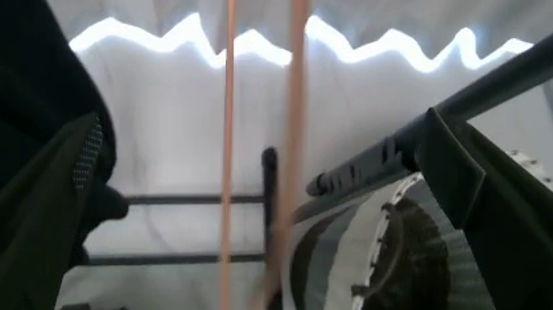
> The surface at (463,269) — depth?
approximately 96.9 centimetres
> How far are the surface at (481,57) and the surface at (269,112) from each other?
approximately 70.0 centimetres
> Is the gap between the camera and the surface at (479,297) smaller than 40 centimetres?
no
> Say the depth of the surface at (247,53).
approximately 121.1 centimetres
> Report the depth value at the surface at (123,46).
approximately 114.6 centimetres
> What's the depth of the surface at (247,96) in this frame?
approximately 119.2 centimetres
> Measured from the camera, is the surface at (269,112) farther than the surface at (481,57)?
no
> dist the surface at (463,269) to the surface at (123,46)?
approximately 100.5 centimetres
